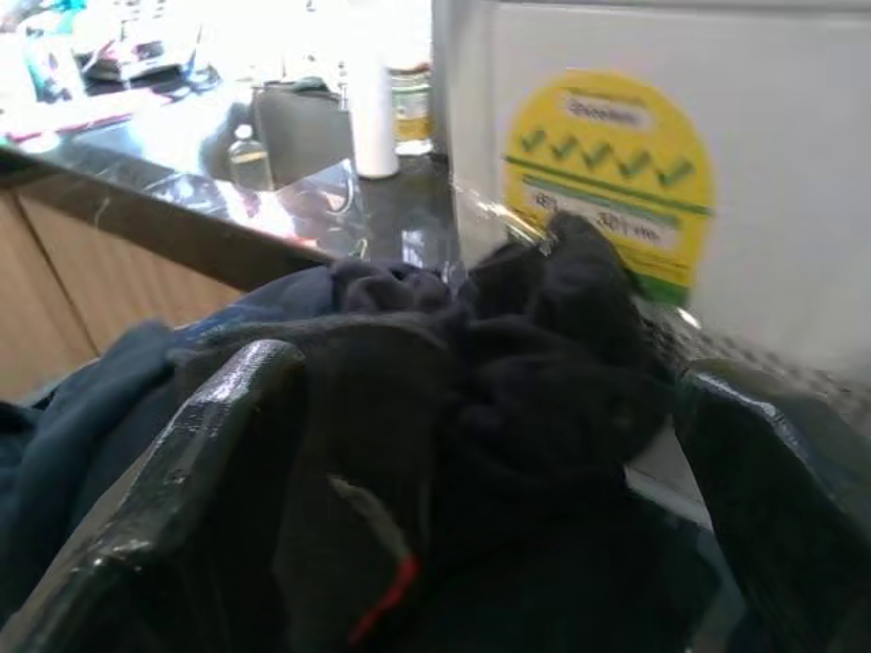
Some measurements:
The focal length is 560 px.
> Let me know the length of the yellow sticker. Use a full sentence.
The estimated length of the yellow sticker is 8.3 cm.
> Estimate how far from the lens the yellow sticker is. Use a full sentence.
In camera coordinates, the yellow sticker has a depth of 20.1 cm.
